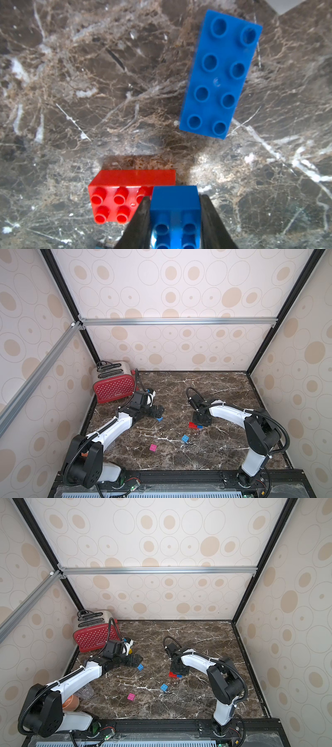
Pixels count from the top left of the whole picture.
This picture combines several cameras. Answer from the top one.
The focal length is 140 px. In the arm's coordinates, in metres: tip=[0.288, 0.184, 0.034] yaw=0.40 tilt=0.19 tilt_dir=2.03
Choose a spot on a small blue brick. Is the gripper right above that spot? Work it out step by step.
Small blue brick: at (174, 200)
Going straight down, the gripper lands at: (176, 203)
Offset right in the picture ≈ -0.001 m
Offset up in the picture ≈ 0.008 m
Picture right, in the arm's axes = (cos(yaw), sin(yaw)) = (cos(0.40), sin(0.40)) = (0.921, 0.389)
Picture up, in the arm's axes = (-sin(yaw), cos(yaw)) = (-0.389, 0.921)
Move = offset right × picture right + offset up × picture up = -0.001 × (0.921, 0.389) + 0.008 × (-0.389, 0.921) = (-0.004, 0.007) m
Target = tip + move = (0.288, 0.184) + (-0.004, 0.007) = (0.284, 0.191) m
Distance to move = √((-0.004)² + 0.007²) = 0.008 m
Lined up (within 0.02 m)? 0.008 < 0.02, so yes
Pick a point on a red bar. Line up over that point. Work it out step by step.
Red bar: at (115, 194)
Going straight down, the gripper lands at: (176, 203)
Offset right in the picture ≈ -0.044 m
Offset up in the picture ≈ 0.002 m
Picture right, in the arm's axes = (cos(yaw), sin(yaw)) = (cos(0.40), sin(0.40)) = (0.921, 0.389)
Picture up, in the arm's axes = (-sin(yaw), cos(yaw)) = (-0.389, 0.921)
Move = offset right × picture right + offset up × picture up = -0.044 × (0.921, 0.389) + 0.002 × (-0.389, 0.921) = (-0.041, -0.015) m
Target = tip + move = (0.288, 0.184) + (-0.041, -0.015) = (0.247, 0.169) m
Distance to move = √((-0.041)² + (-0.015)²) = 0.044 m
Lined up before moving (within 0.02 m)? 0.044 ≥ 0.02, so no
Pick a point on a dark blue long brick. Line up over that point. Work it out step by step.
Dark blue long brick: at (220, 73)
Going straight down, the gripper lands at: (176, 203)
Offset right in the picture ≈ 0.025 m
Offset up in the picture ≈ 0.079 m
Picture right, in the arm's axes = (cos(yaw), sin(yaw)) = (cos(0.40), sin(0.40)) = (0.921, 0.389)
Picture up, in the arm's axes = (-sin(yaw), cos(yaw)) = (-0.389, 0.921)
Move = offset right × picture right + offset up × picture up = 0.025 × (0.921, 0.389) + 0.079 × (-0.389, 0.921) = (-0.008, 0.082) m
Target = tip + move = (0.288, 0.184) + (-0.008, 0.082) = (0.280, 0.266) m
Distance to move = √((-0.008)² + 0.082²) = 0.082 m
Lined up before moving (within 0.02 m)? 0.082 ≥ 0.02, so no
